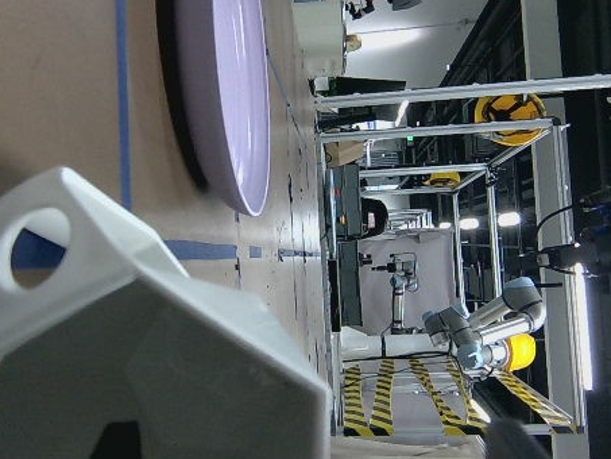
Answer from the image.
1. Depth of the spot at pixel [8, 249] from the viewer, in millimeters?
136 millimeters
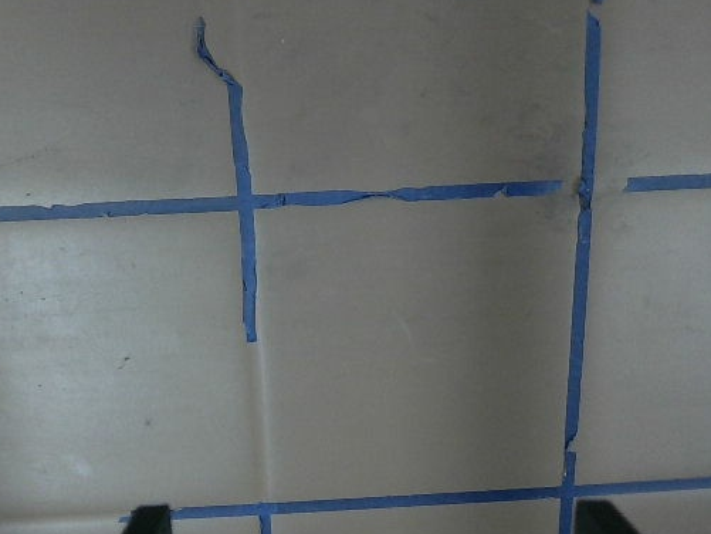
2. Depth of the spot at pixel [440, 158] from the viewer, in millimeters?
454 millimeters
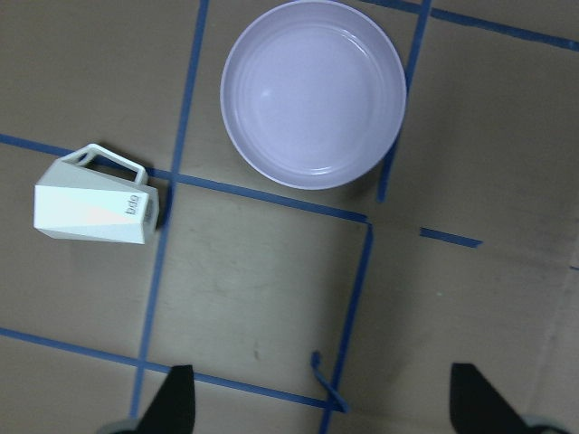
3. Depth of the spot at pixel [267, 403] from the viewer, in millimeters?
527 millimeters
